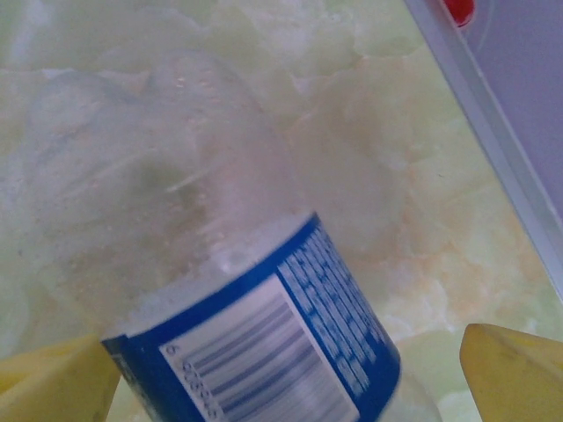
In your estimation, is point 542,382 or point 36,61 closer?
point 542,382

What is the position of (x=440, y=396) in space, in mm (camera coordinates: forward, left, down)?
(125, -57, 68)

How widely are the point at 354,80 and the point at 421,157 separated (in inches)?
1.58

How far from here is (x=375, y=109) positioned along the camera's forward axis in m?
0.13

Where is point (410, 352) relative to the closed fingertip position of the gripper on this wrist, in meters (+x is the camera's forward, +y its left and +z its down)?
(0.032, -0.044, 0.015)

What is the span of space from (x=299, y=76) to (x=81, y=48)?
76mm

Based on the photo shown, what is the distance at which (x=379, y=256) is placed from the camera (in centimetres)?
12.6

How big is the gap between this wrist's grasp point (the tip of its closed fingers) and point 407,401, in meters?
0.06

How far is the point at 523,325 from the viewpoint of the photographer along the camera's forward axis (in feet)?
0.44

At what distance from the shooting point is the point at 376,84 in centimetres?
13.4

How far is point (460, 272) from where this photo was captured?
131mm

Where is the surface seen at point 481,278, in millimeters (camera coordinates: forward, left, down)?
(133, -77, 26)

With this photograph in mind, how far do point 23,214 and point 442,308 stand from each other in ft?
0.49

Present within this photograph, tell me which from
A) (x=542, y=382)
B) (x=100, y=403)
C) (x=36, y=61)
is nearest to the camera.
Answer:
(x=542, y=382)

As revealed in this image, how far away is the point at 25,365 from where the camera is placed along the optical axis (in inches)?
2.89

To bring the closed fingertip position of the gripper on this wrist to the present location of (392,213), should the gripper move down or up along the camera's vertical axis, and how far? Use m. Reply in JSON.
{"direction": "up", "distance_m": 0.036}

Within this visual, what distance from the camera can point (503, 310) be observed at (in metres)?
0.13

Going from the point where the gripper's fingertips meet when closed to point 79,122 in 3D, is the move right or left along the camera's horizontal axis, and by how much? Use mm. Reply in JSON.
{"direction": "left", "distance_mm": 67}

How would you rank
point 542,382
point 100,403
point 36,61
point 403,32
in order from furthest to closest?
1. point 403,32
2. point 36,61
3. point 100,403
4. point 542,382

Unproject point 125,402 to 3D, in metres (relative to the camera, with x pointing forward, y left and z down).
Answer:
(0.106, 0.050, 0.060)

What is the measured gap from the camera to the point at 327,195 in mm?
125

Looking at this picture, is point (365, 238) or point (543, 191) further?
point (543, 191)

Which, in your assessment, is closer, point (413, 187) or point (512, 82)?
point (413, 187)

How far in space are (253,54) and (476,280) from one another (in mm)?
121

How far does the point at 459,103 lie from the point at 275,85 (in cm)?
7.8

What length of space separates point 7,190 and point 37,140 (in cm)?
1.8

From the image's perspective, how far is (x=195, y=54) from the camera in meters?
0.12
